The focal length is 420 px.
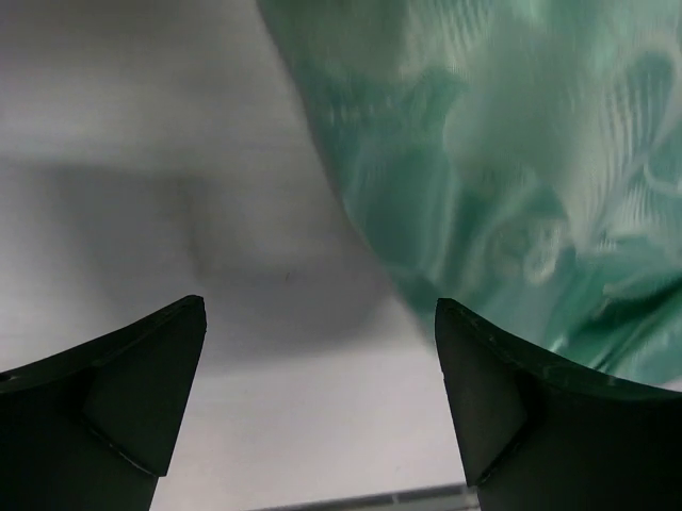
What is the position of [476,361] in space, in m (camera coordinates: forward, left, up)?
(0.103, -0.036, -0.025)

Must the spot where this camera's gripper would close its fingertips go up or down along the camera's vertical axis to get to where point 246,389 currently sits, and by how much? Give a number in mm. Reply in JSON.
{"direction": "down", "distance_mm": 43}

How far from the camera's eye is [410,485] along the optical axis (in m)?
0.30

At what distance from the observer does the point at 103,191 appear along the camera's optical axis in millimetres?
122

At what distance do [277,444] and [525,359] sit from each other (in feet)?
0.57

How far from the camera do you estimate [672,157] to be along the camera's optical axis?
0.16 m

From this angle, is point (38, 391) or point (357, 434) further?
point (357, 434)

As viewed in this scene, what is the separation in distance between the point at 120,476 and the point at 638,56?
18.6cm

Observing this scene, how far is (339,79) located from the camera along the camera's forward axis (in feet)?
0.38

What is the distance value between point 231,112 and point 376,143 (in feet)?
0.15

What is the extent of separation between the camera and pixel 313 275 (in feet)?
0.52

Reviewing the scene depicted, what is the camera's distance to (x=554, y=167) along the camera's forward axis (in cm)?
15.0

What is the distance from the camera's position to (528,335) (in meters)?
0.21

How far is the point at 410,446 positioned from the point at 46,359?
22.5 cm

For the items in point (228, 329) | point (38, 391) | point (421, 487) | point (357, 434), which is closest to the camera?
point (38, 391)

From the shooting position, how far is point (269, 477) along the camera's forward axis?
24.7 centimetres

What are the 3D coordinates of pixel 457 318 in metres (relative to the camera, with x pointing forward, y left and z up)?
(0.120, -0.036, -0.017)

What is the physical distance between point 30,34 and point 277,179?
6.9cm

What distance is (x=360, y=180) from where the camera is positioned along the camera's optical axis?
5.41 inches

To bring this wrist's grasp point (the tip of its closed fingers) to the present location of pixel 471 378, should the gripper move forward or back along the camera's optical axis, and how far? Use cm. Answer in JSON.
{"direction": "back", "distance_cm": 4.2}

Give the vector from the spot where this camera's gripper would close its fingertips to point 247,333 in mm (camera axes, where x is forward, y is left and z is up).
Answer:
(21, 29, -13)

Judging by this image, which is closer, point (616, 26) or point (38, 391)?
point (38, 391)

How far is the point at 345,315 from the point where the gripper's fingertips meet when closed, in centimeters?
2.9

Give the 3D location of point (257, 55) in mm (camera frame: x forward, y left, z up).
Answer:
(109, 20, 53)

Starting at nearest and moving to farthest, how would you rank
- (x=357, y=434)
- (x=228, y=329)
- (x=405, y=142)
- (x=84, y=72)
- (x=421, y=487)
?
(x=84, y=72), (x=405, y=142), (x=228, y=329), (x=357, y=434), (x=421, y=487)

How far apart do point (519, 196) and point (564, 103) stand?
0.03 m
